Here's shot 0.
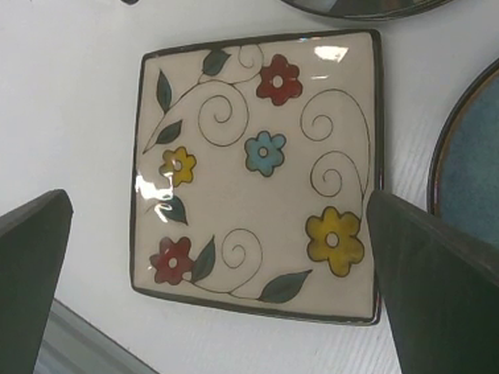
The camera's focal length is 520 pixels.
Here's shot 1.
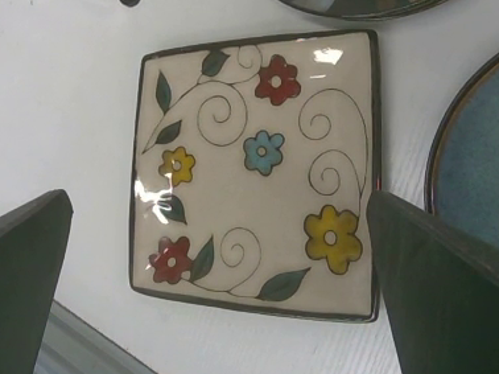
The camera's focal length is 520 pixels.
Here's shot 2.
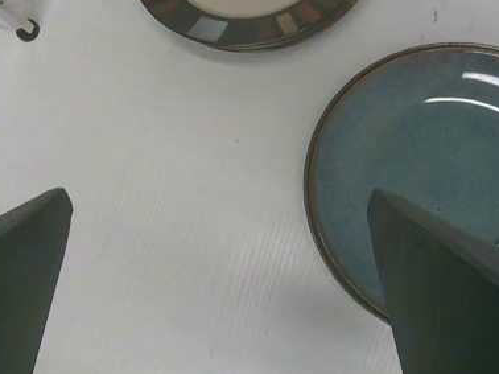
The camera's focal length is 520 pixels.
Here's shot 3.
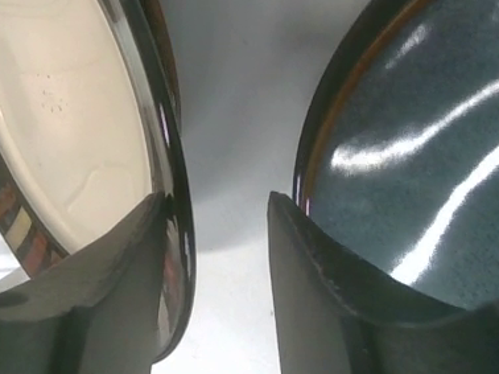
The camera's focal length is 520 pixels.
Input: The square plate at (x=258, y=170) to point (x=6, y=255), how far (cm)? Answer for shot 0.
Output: approximately 31.9cm
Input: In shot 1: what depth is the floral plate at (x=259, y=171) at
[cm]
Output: approximately 42.0cm
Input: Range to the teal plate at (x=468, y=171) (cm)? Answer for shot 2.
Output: approximately 39.5cm
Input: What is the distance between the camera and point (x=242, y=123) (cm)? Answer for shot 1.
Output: approximately 42.9cm
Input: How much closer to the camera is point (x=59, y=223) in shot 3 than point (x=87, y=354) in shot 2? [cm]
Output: 16.7cm
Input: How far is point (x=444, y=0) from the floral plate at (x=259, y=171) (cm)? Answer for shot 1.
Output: approximately 18.3cm
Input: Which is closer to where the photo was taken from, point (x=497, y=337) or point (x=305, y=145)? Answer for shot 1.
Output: point (x=497, y=337)
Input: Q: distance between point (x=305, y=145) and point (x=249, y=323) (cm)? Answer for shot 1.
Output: approximately 14.9cm
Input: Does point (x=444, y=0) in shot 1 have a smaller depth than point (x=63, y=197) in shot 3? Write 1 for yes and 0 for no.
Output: 0
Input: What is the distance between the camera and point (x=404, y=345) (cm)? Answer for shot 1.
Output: approximately 12.7cm
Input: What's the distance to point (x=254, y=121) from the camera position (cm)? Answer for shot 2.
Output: approximately 44.7cm
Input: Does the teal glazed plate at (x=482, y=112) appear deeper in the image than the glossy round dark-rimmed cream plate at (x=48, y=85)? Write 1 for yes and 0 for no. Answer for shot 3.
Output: 0
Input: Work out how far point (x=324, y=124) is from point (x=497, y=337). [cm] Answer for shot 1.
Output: approximately 32.4cm
